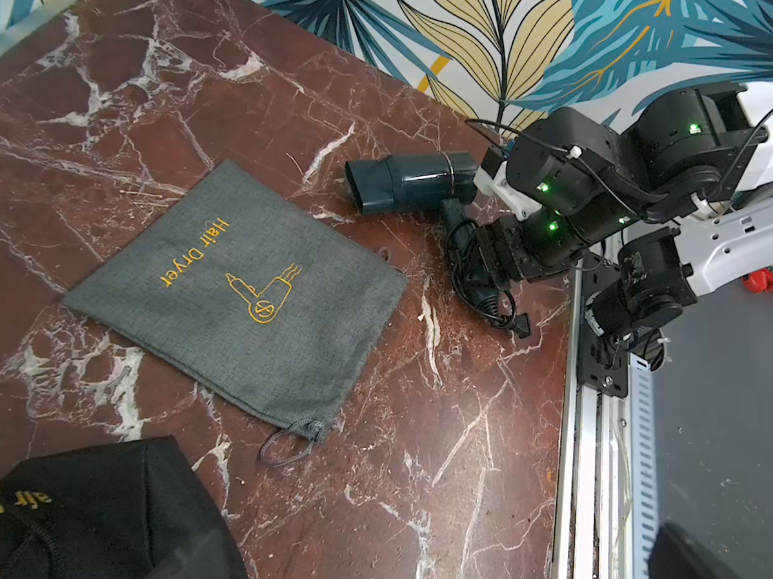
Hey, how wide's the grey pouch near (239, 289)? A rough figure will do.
10 in, roughly.
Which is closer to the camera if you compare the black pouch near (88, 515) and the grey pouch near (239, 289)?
That would be the black pouch.
